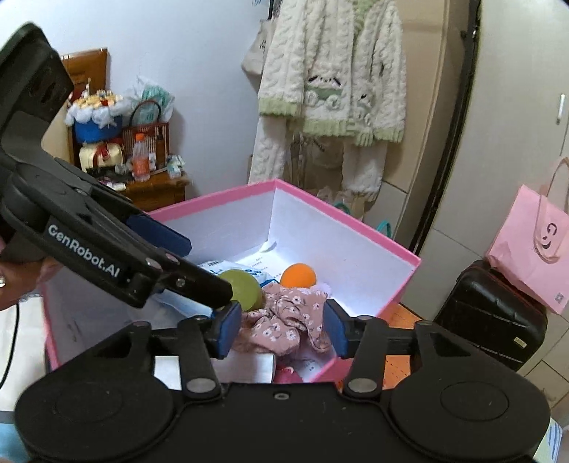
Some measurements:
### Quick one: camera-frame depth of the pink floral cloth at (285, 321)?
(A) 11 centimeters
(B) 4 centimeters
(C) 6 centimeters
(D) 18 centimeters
(D) 18 centimeters

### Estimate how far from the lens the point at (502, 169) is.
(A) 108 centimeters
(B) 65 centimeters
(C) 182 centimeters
(B) 65 centimeters

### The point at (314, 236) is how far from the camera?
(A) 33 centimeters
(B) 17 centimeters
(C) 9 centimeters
(A) 33 centimeters

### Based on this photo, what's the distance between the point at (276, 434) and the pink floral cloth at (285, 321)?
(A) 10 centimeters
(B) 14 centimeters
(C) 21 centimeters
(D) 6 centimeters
(B) 14 centimeters

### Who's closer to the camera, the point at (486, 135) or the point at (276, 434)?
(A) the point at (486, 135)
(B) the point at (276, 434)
(B) the point at (276, 434)

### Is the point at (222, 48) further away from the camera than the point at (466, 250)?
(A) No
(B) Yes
(B) Yes

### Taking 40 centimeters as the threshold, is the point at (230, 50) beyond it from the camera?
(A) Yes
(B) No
(A) Yes

